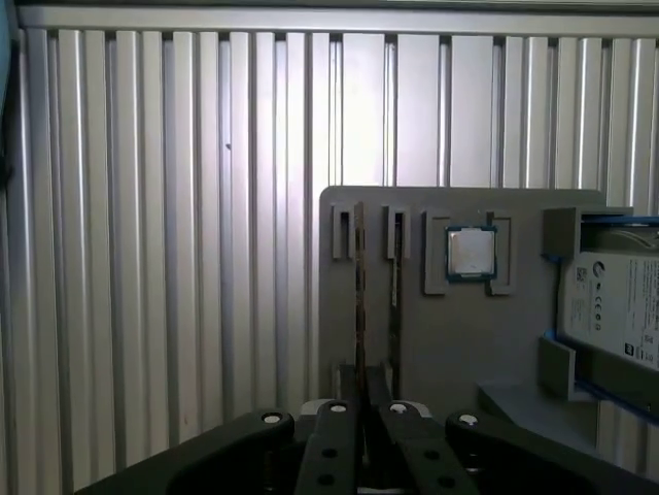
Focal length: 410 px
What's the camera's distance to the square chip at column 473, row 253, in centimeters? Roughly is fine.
Approximately 28 cm.

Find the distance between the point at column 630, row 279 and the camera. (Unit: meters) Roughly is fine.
Approximately 0.22 m.

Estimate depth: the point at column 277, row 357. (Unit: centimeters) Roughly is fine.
Approximately 30 cm.

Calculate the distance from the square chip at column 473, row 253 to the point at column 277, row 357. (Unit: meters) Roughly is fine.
Approximately 0.16 m.

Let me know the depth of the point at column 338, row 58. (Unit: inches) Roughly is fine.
Approximately 11 in.

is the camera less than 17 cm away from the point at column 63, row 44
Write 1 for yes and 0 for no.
0

